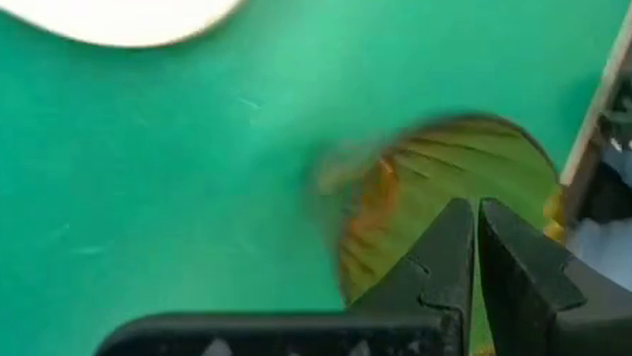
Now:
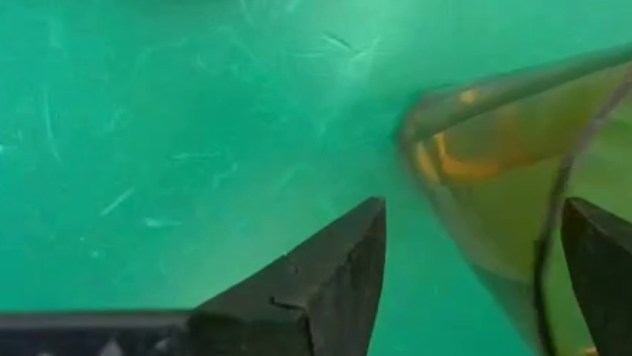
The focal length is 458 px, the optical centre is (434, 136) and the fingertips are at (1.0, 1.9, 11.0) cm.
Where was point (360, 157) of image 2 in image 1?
[268, 194]
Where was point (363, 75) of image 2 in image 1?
[271, 129]
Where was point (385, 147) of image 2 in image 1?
[290, 187]
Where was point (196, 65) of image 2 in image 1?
[139, 122]
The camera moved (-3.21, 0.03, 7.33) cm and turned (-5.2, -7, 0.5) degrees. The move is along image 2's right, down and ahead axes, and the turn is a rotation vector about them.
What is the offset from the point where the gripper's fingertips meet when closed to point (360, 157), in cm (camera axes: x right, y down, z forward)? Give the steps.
Match in image 1: (268, 194)
Lens distortion: small
Without the rotation = (268, 194) rotated by (5.2, 7, -0.5) degrees = (330, 152)
Disparity in x = 330 - 360 = -30 px
Pixels from centre = 330 - 434 = -104 px
Depth = (focal length × move right - pixels from centre × move ahead) / disparity = (458 × (-3.21) - (-104) × 7.33) / (-30) = (-1470.18 - (-762.32)) / (-30) = -707.86 / (-30) = 23.6 cm
Right of the camera = (x - centre x) × depth / focal length = (360 - 434) × 23.6 / 458 = -3.8 cm
Down from the camera = (y - centre y) × depth / focal length = (157 - 136) × 23.6 / 458 = 1.1 cm
From the fingertips = (right, down, depth) - fingertips = (-3.8, 1.1, 23.6) - (1.0, 1.9, 11.0) = (-4.8, -0.8, 12.6) cm
Would the fingertips close on that exact spot? no
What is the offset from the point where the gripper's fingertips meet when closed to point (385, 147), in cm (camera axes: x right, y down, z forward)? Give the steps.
Match in image 1: (290, 187)
Lens distortion: small
Without the rotation = (290, 187) rotated by (5.2, 7, -0.5) degrees = (350, 145)
Disparity in x = 350 - 385 = -35 px
Pixels from centre = 350 - 434 = -84 px
Depth = (focal length × move right - pixels from centre × move ahead) / disparity = (458 × (-3.21) - (-84) × 7.33) / (-35) = (-1470.18 - (-615.72)) / (-35) = -854.46 / (-35) = 24.4 cm
Right of the camera = (x - centre x) × depth / focal length = (385 - 434) × 24.4 / 458 = -2.6 cm
Down from the camera = (y - centre y) × depth / focal length = (147 - 136) × 24.4 / 458 = 0.6 cm
From the fingertips = (right, down, depth) - fingertips = (-2.6, 0.6, 24.4) - (1.0, 1.9, 11.0) = (-3.6, -1.3, 13.4) cm
Would the fingertips close on that exact spot? no
